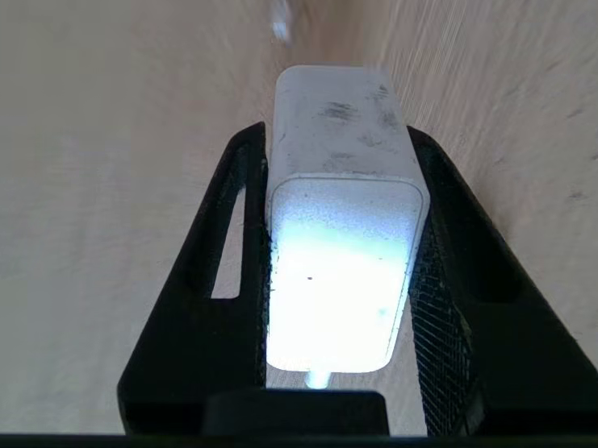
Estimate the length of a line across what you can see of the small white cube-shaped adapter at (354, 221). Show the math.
Actual span ≈ 2.8 cm
Edge pixels: (269, 221), (424, 221)
Span in pixels = 424 − 269 = 155 px
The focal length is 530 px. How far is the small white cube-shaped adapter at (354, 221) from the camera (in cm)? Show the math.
Distance from the camera = focal length × actual span ÷ span in pixels = 530 × 2.8 ÷ 155 = 9.6 cm
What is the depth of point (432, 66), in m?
0.166
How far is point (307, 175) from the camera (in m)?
0.091
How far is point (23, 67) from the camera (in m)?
0.158
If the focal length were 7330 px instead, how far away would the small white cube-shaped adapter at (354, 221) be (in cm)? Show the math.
Distance from the camera = focal length × actual span ÷ span in pixels = 7330 × 2.8 ÷ 155 = 132.4 cm
